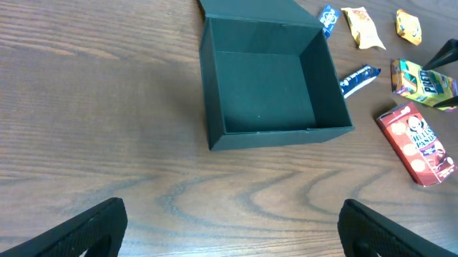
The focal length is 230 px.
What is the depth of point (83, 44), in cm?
35.3
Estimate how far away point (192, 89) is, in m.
0.376
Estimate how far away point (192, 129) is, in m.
0.355
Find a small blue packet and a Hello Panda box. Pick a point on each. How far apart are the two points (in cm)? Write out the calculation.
Small blue packet: at (361, 78), depth ≈ 45.0 cm
Hello Panda box: at (417, 145), depth ≈ 40.9 cm
Difference in the image plane ≈ 15.1 cm
Depth difference = 45.0 - 40.9 = 4.1 cm
Distance = sqrt(difference in the image plane^2 + depth difference^2) = sqrt(15.1^2 + 4.1^2) = 15.6 cm
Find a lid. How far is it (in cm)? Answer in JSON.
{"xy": [274, 11], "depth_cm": 39.3}
